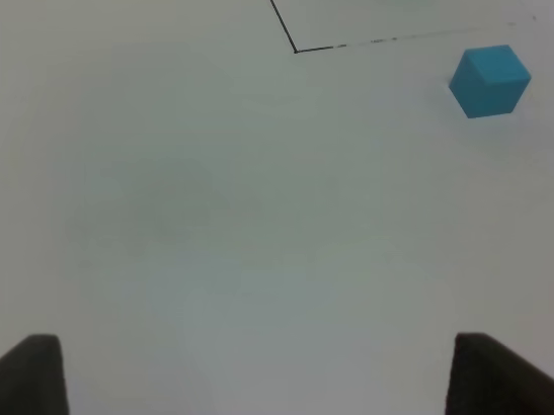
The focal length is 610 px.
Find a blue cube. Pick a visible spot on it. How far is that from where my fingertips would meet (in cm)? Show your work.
Where the fingertips would meet: at (263, 353), depth ≈ 12.4 cm
Blue cube: at (489, 80), depth ≈ 46.3 cm
Ahead = object depth − fingertip depth = 46.3 − 12.4 = 33.9 cm
Right of the fingertips ≈ 17.8 cm
Down from the fingertips ≈ -12.3 cm
Straight-line distance = √(ahead² + right² + down²) = √(33.9² + 17.8² + (-12.3)²) = 40.2 cm
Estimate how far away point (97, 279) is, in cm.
37.8
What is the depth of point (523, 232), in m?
0.426
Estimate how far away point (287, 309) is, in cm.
37.6
